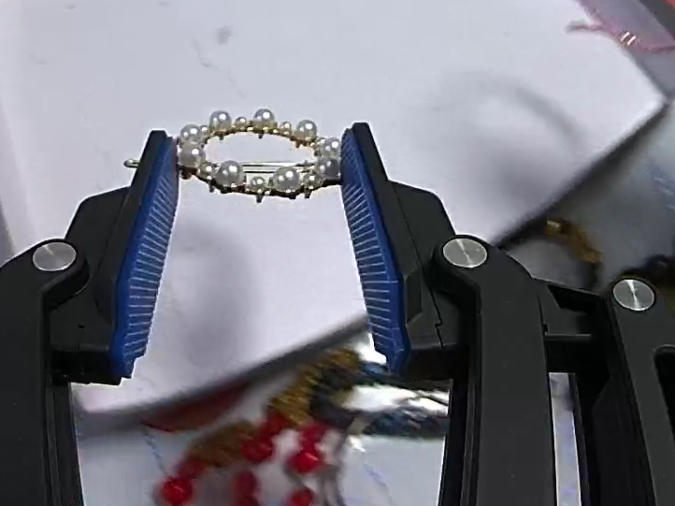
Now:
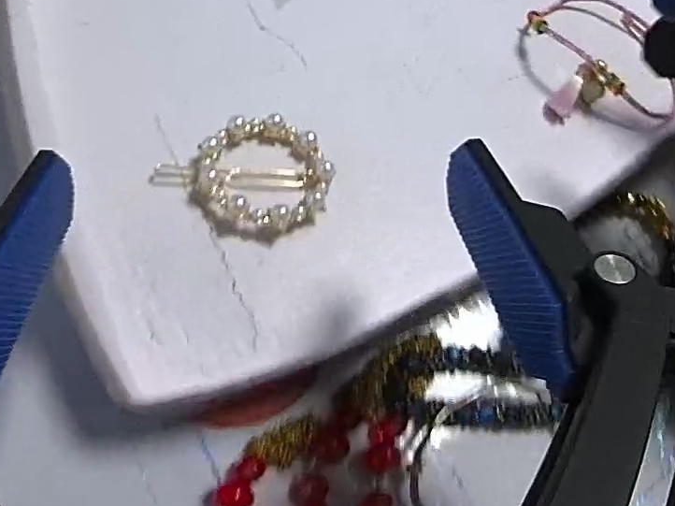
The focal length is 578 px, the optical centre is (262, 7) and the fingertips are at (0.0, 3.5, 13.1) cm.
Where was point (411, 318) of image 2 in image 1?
[337, 336]
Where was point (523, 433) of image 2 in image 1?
[438, 441]
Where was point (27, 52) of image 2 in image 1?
out of view
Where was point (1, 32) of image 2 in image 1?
out of view
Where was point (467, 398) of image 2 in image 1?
[385, 409]
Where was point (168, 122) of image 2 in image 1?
[114, 155]
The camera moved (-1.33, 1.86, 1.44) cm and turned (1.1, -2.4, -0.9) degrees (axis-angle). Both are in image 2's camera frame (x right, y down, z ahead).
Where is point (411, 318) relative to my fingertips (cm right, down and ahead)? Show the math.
In image 1: (337, 336)
Lens distortion: too large to triangulate
Estimated depth ≈ 12.5 cm
Right of the camera ≈ 3.7 cm
Down from the camera ≈ 7.7 cm
From the fingertips = (right, down, depth) - fingertips = (3.7, 7.7, 12.5) - (0.0, 3.5, 13.1) = (3.7, 4.2, -0.6) cm
If I closed now, would that point be between the fingertips? no
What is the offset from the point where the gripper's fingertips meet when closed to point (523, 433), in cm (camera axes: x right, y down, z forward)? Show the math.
In image 1: (438, 441)
Lens distortion: too large to triangulate
Estimated depth ≈ 11.1 cm
Right of the camera ≈ 7.0 cm
Down from the camera ≈ 11.4 cm
From the fingertips = (right, down, depth) - fingertips = (7.0, 11.4, 11.1) - (0.0, 3.5, 13.1) = (7.0, 7.9, -2.0) cm
If I closed now, would that point be between the fingertips? no
